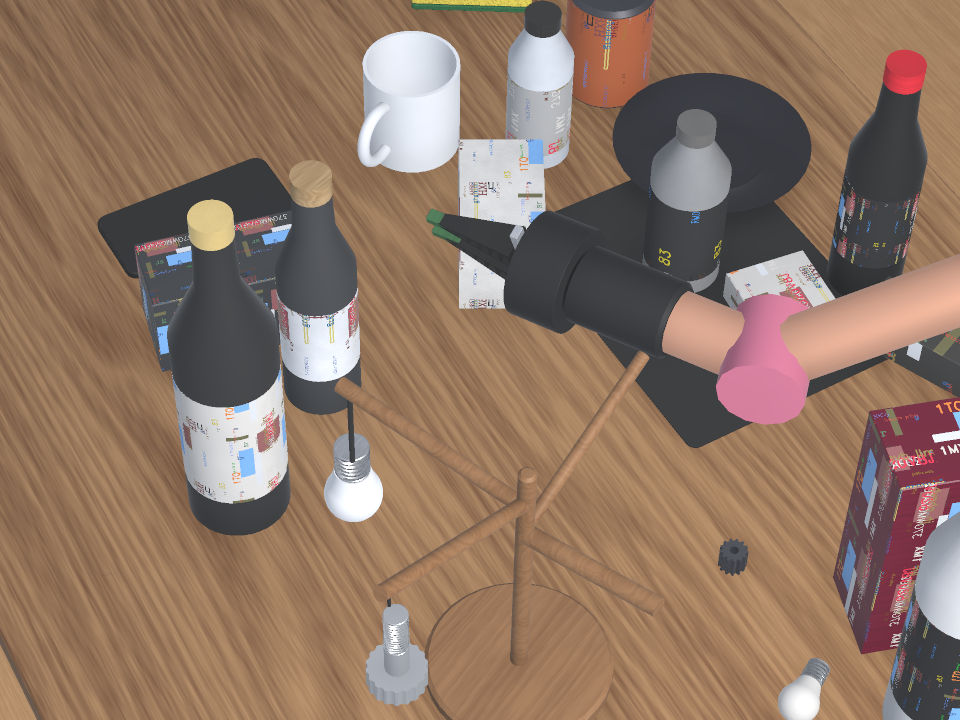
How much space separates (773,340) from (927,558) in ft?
0.615

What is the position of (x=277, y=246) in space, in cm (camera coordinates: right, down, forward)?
(-15.6, -8.7, 183.8)

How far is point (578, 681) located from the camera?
1.663 metres

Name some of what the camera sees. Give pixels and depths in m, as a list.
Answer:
- bulb (804, 692): 1.643 m
- plate (743, 133): 2.029 m

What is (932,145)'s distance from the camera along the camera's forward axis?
3191 millimetres

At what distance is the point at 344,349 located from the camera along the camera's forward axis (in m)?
1.784

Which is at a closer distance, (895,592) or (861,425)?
(895,592)

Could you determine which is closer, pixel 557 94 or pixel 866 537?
pixel 866 537

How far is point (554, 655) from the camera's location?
1.677m

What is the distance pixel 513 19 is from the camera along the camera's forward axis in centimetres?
212.6

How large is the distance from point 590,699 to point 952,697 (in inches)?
9.78

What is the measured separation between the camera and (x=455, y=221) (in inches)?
67.31

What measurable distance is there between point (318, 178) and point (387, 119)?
0.981 ft

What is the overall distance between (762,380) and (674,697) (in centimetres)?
23.9

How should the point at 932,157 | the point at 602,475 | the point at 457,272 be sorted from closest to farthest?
the point at 602,475
the point at 457,272
the point at 932,157

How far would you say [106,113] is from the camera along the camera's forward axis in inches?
80.38

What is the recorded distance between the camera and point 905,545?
5.248 ft

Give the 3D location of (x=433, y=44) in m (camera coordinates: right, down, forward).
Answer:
(-0.039, -0.263, 1.988)
